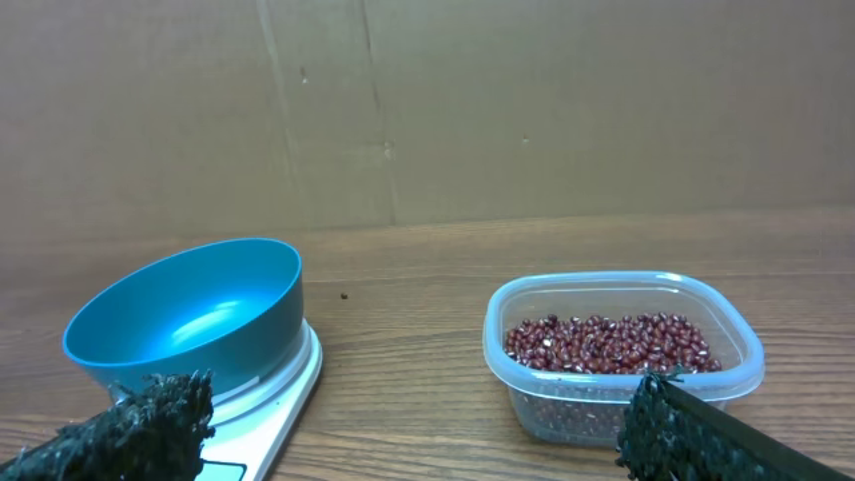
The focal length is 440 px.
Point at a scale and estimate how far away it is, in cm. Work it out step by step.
Location: (257, 409)
Edges: (234, 390), (295, 425)
Apparent span = √((295 − 234)² + (425 − 390)²) = 70 px
True span ≈ 4.9 cm
Depth = focal length × true span ÷ apparent span = 440 × 4.9 ÷ 70 = 30.8 cm
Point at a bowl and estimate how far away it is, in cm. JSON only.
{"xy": [203, 313], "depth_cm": 39.8}
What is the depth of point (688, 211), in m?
0.56
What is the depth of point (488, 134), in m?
0.57
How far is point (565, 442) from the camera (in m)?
0.28
